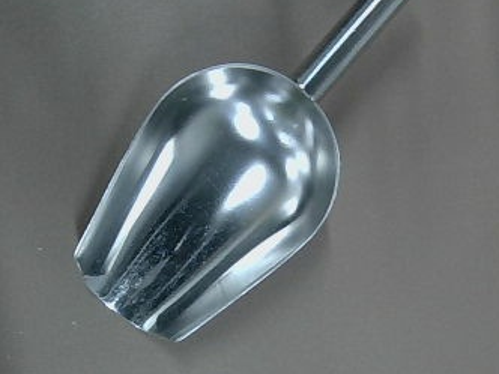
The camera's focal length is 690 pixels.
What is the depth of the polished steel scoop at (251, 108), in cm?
32.5
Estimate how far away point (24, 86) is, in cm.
35.1
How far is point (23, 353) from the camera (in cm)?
36.8
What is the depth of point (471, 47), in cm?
38.1
